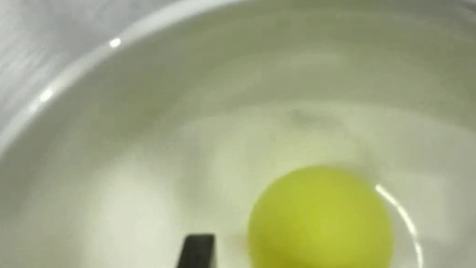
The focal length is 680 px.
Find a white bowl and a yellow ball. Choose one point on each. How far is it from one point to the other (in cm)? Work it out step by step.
White bowl: at (66, 208), depth ≈ 17.1 cm
Yellow ball: at (321, 229), depth ≈ 17.9 cm
Gap in the image plane ≈ 6.5 cm
Depth gap = 17.9 - 17.1 = 0.8 cm
Total distance = √(gap in the image plane² + depth gap²) = √(6.5² + 0.8²) = 6.5 cm
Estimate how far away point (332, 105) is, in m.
0.186
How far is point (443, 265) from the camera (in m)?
0.205
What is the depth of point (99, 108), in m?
0.144
